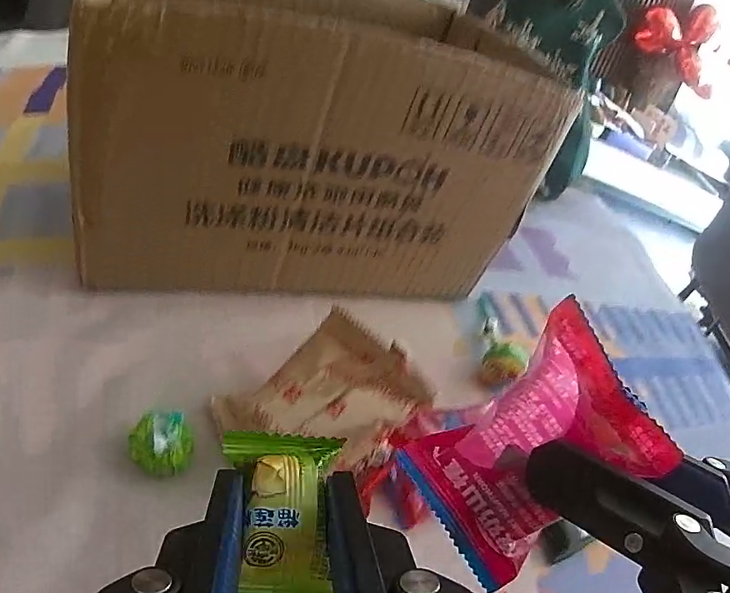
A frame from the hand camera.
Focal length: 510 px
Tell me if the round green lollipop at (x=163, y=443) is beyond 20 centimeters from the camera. No
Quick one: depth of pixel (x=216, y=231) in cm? 22.6 centimeters
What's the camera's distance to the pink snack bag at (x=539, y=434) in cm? 13.5 centimeters
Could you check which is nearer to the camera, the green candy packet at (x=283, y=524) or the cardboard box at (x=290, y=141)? The green candy packet
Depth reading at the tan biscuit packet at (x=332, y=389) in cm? 18.5 centimeters
